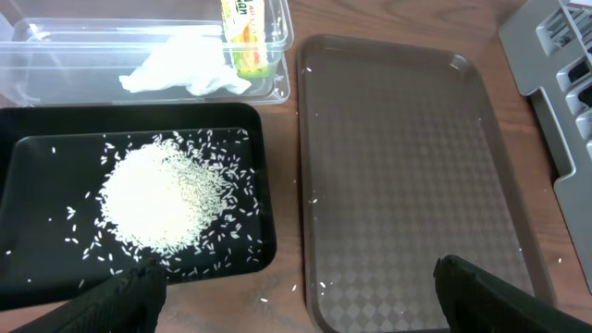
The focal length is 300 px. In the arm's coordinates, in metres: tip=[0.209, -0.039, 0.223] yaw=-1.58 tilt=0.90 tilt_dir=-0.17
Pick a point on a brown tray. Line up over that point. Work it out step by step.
Brown tray: at (412, 200)
Spot straight below the gripper: (249, 294)
Offset right in the picture ≈ 0.195 m
Offset up in the picture ≈ 0.113 m
Picture right, in the arm's axes = (cos(yaw), sin(yaw)) = (cos(-1.58), sin(-1.58)) = (-0.009, -1.000)
Picture up, in the arm's axes = (-sin(yaw), cos(yaw)) = (1.000, -0.009)
Move = offset right · picture right + offset up · picture up = 0.195 · (-0.009, -1.000) + 0.113 · (1.000, -0.009) = (0.111, -0.196) m
New position = tip + move = (0.209, -0.039) + (0.111, -0.196) = (0.320, -0.235) m
Distance to move = √(0.111² + (-0.196)²) = 0.225 m
Already lined up (within 0.02 m)? 0.225 ≥ 0.02, so no
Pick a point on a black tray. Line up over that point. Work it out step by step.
Black tray: at (48, 179)
Spot straight below the gripper: (249, 294)
Offset right in the picture ≈ -0.214 m
Offset up in the picture ≈ 0.105 m
Picture right, in the arm's axes = (cos(yaw), sin(yaw)) = (cos(-1.58), sin(-1.58)) = (-0.009, -1.000)
Picture up, in the arm's axes = (-sin(yaw), cos(yaw)) = (1.000, -0.009)
Move = offset right · picture right + offset up · picture up = -0.214 · (-0.009, -1.000) + 0.105 · (1.000, -0.009) = (0.107, 0.213) m
New position = tip + move = (0.209, -0.039) + (0.107, 0.213) = (0.316, 0.174) m
Distance to move = √(0.107² + 0.213²) = 0.238 m
Already lined up (within 0.02 m)? 0.238 ≥ 0.02, so no
